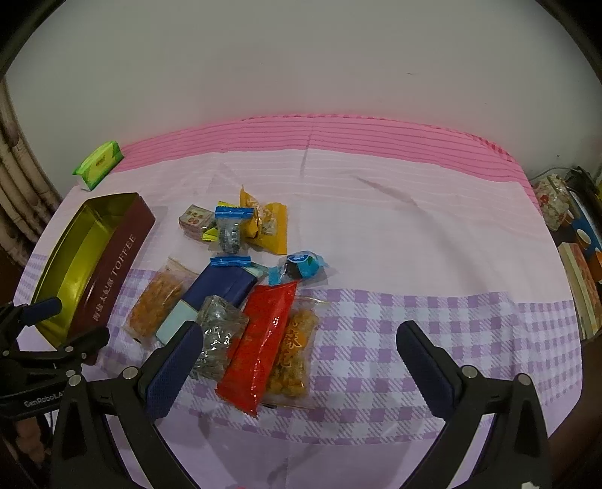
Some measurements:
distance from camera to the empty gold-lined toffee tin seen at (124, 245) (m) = 0.207
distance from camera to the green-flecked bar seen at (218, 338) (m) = 0.150
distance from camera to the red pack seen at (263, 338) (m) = 0.157
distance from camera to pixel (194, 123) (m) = 0.448
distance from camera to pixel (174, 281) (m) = 0.208
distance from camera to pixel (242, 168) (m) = 0.323
